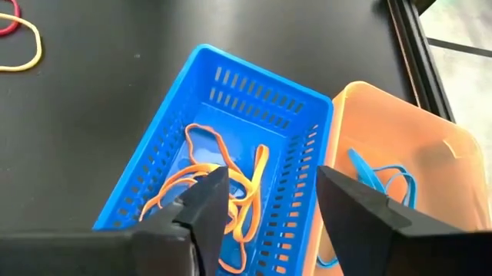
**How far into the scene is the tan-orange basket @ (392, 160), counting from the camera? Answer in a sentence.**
The tan-orange basket @ (392, 160) sits about 253 millimeters away.

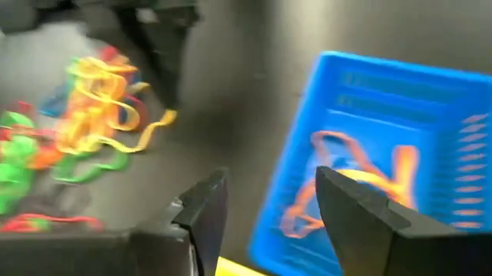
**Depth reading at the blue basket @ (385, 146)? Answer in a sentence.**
I'd estimate 204 millimeters.

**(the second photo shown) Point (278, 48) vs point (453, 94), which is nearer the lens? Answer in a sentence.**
Point (453, 94) is closest.

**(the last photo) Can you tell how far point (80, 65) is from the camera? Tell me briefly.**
Somewhere near 312 millimeters.

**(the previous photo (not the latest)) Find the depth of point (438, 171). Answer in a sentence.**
I'd estimate 224 millimeters.

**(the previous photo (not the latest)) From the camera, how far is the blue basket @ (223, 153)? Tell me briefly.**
Somewhere near 212 millimeters.

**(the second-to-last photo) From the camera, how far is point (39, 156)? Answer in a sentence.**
I'd estimate 183 millimeters.

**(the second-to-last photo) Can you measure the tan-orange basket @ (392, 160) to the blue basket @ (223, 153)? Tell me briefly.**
roughly 174 millimeters

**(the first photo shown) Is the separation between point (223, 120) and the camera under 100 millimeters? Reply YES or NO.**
NO

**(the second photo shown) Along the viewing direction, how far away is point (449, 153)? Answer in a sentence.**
That's 181 millimeters.

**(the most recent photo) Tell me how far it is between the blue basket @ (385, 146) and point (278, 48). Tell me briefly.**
Roughly 147 millimeters in a straight line.

